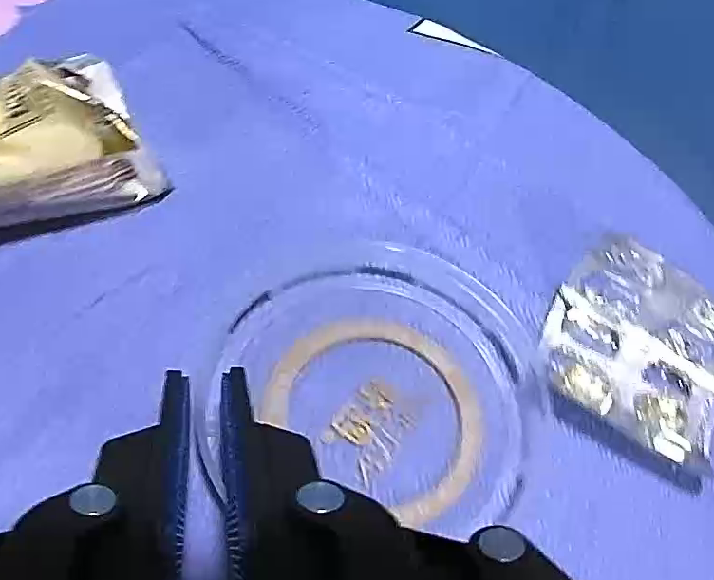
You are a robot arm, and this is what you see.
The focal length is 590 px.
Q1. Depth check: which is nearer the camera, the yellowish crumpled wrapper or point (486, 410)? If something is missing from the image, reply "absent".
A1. The yellowish crumpled wrapper is the nearer one.

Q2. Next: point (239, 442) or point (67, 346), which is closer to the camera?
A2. Point (239, 442).

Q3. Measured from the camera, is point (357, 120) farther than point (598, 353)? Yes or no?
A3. yes

